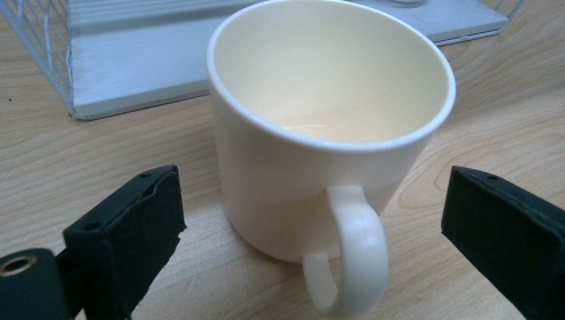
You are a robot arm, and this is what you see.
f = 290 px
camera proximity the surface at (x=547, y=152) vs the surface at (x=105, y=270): The surface at (x=105, y=270).
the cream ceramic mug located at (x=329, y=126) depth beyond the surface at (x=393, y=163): 3.1 in.
